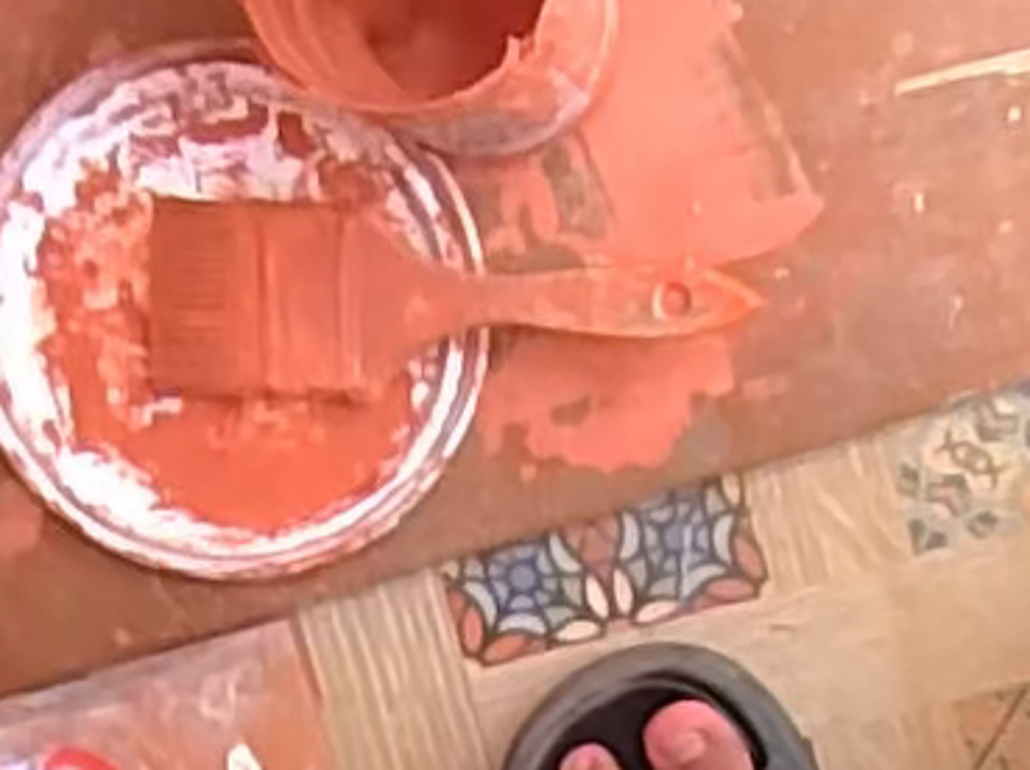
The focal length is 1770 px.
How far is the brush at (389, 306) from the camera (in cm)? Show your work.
Edge pixels: (145, 291), (756, 306)
Real span across the line of sight ~ 20.3 cm
Span in the image = sqrt((756 - 145)**2 + (306 - 291)**2) = 611 px
Distance = focal length * real span / span in the image = 1770 * 20.3 / 611 = 58.8 cm
